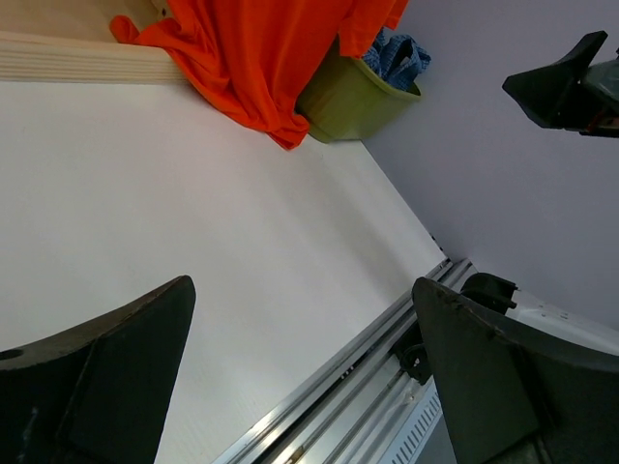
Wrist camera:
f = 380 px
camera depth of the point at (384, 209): 77.9 centimeters.
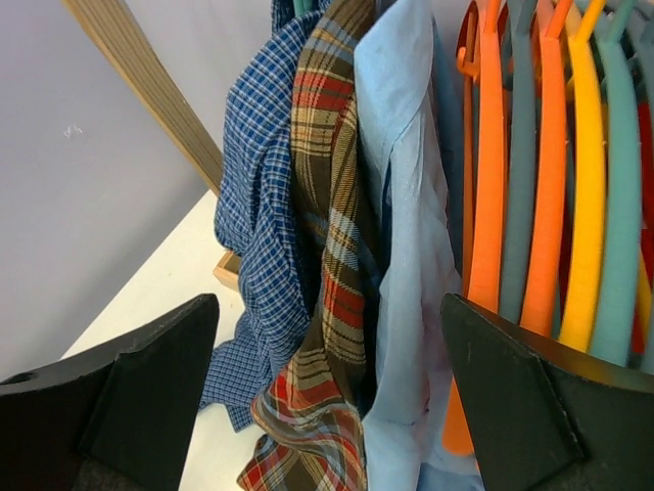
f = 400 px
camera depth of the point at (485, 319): 11.0 centimeters.
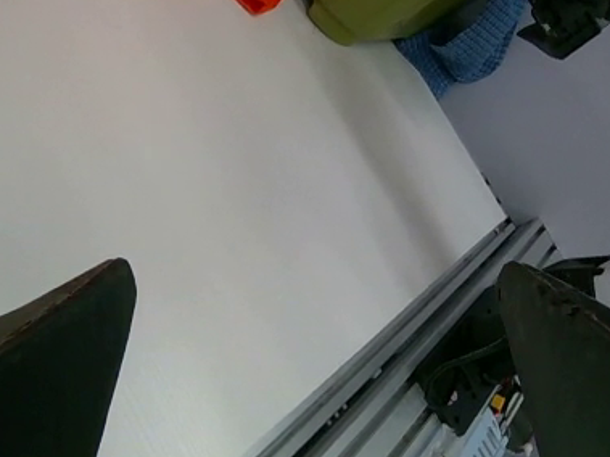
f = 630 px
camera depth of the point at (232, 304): 45.8 centimeters.
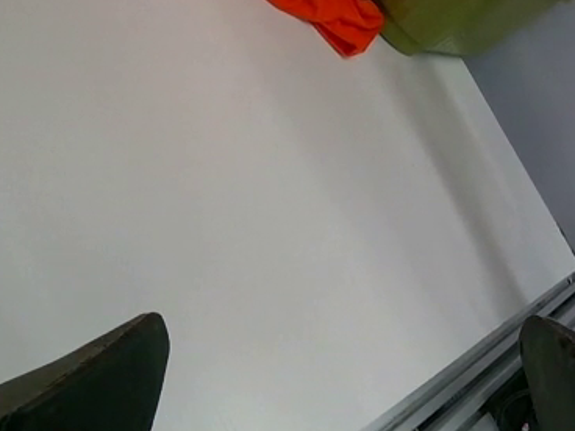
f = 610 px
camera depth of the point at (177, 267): 41.0 centimeters.
